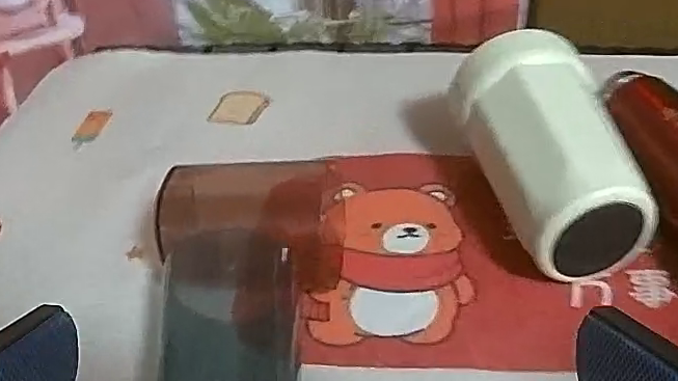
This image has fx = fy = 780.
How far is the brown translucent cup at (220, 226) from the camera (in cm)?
40.3
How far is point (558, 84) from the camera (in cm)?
42.5
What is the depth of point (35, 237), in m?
0.475
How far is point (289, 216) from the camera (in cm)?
38.1
